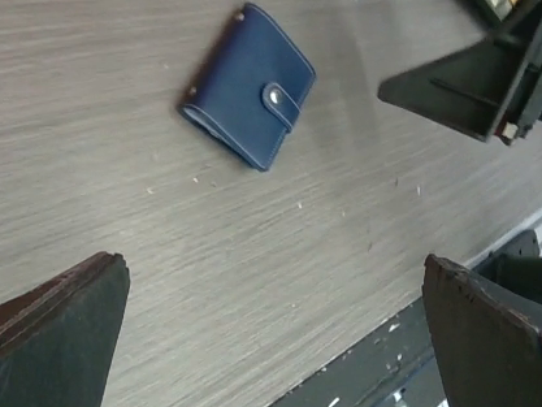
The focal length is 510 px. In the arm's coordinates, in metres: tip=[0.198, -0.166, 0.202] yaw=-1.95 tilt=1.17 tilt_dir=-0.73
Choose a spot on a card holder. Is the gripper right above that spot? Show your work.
Card holder: at (247, 96)
Going straight down, the gripper lands at: (71, 274)
Offset right in the picture ≈ 0.105 m
Offset up in the picture ≈ 0.125 m
Picture right, in the arm's axes = (cos(yaw), sin(yaw)) = (cos(-1.95), sin(-1.95)) = (-0.370, -0.929)
Picture up, in the arm's axes = (-sin(yaw), cos(yaw)) = (0.929, -0.370)
Move = offset right × picture right + offset up × picture up = 0.105 × (-0.370, -0.929) + 0.125 × (0.929, -0.370) = (0.077, -0.144) m
Goal = tip + move = (0.198, -0.166) + (0.077, -0.144) = (0.275, -0.310) m
Length of the move = √(0.077² + (-0.144)²) = 0.163 m
Lined up (within 0.02 m)? 0.163 ≥ 0.02, so no
